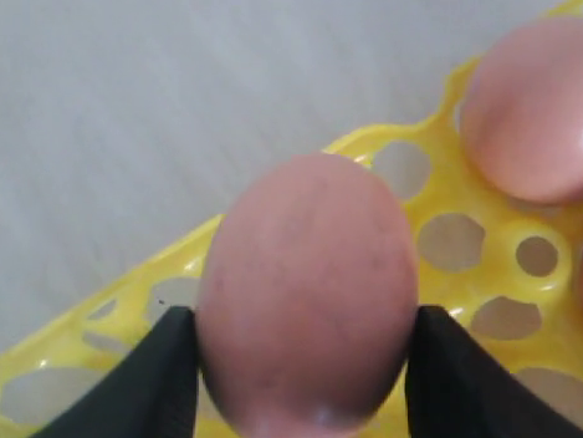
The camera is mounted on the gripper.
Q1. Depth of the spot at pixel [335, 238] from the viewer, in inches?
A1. That's 4.0 in.

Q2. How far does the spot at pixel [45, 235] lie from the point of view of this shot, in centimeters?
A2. The depth is 21.6 cm.

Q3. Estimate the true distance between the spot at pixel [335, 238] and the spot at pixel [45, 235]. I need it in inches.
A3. They're about 5.8 in apart.

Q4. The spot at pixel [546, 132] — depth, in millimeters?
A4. 135 mm.

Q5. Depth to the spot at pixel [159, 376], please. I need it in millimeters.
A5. I'd estimate 88 mm.

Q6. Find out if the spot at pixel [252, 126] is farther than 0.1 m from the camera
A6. yes

